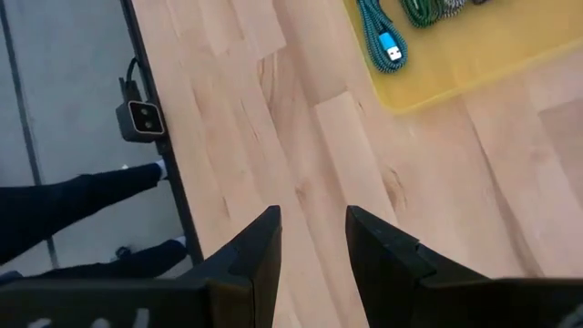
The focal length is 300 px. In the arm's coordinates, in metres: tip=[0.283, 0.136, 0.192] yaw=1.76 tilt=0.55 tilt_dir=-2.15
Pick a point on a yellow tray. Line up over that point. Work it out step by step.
Yellow tray: at (505, 33)
Spot straight below the gripper: (382, 187)
Offset right in the picture: about 0.106 m
Offset up in the picture: about 0.140 m
Picture right, in the arm's axes = (cos(yaw), sin(yaw)) = (cos(1.76), sin(1.76)) = (-0.188, 0.982)
Picture up, in the arm's axes = (-sin(yaw), cos(yaw)) = (-0.982, -0.188)
Move = offset right * picture right + offset up * picture up = 0.106 * (-0.188, 0.982) + 0.140 * (-0.982, -0.188) = (-0.157, 0.078) m
New position = tip + move = (0.283, 0.136) + (-0.157, 0.078) = (0.126, 0.214) m
Distance to move = sqrt((-0.157)^2 + 0.078^2) = 0.175 m
Already lined up (within 0.02 m)? 0.175 >= 0.02, so no
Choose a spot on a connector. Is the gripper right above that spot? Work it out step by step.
Connector: at (387, 41)
Spot straight below the gripper: (382, 187)
Offset right in the picture: about 0.007 m
Offset up in the picture: about 0.143 m
Picture right, in the arm's axes = (cos(yaw), sin(yaw)) = (cos(1.76), sin(1.76)) = (-0.188, 0.982)
Picture up, in the arm's axes = (-sin(yaw), cos(yaw)) = (-0.982, -0.188)
Move = offset right * picture right + offset up * picture up = 0.007 * (-0.188, 0.982) + 0.143 * (-0.982, -0.188) = (-0.142, -0.020) m
New position = tip + move = (0.283, 0.136) + (-0.142, -0.020) = (0.141, 0.116) m
Distance to move = sqrt((-0.142)^2 + (-0.020)^2) = 0.143 m
Lined up (within 0.02 m)? 0.143 >= 0.02, so no
